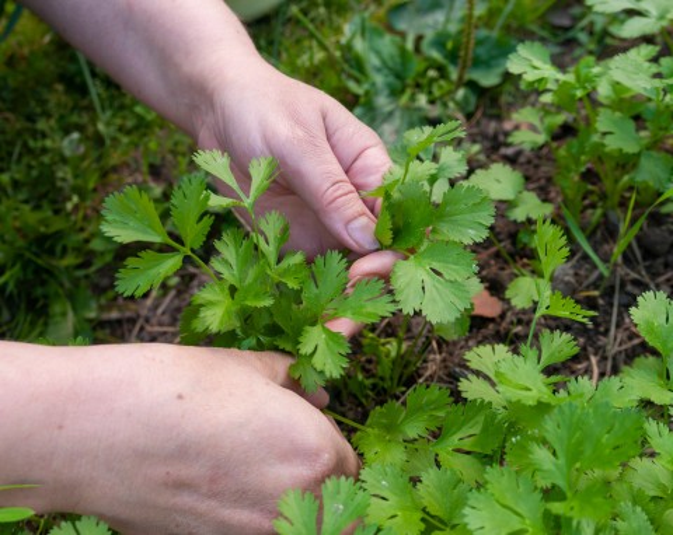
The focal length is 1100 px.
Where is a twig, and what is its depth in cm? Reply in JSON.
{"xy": [613, 321], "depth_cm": 70.0}
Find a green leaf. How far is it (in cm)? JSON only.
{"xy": [585, 443], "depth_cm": 49.3}
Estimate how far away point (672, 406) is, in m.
0.568
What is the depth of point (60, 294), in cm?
78.2
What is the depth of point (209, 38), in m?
0.670
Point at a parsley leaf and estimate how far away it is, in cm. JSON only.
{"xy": [436, 282], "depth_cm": 56.3}
